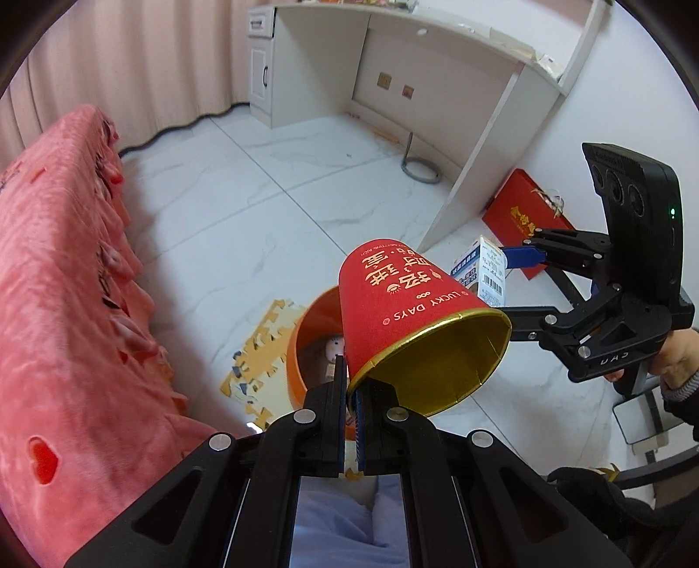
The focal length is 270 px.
If you stretched a string from the carton at (486, 271) straight to the red paper cup at (405, 306), how long would it be, in centimeters? No need to be exact. Somewhere around 9 centimeters.
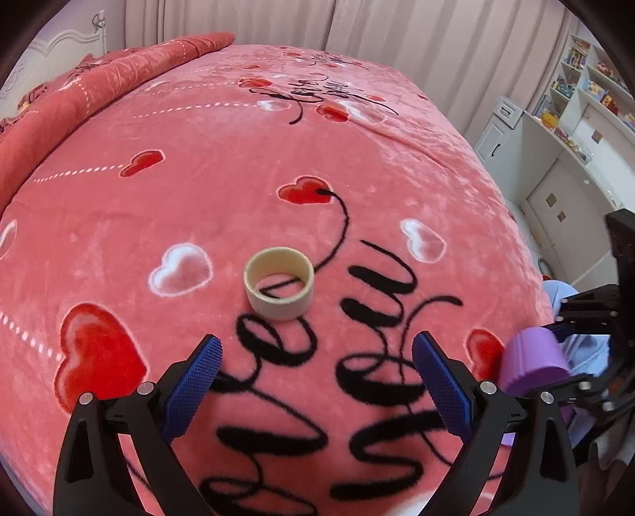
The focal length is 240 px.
If you stretched a string from point (120, 305) straight to the cream tape core at (278, 287), how long would it be, in centimeters? No need to be exact. Somewhere around 12 centimeters.
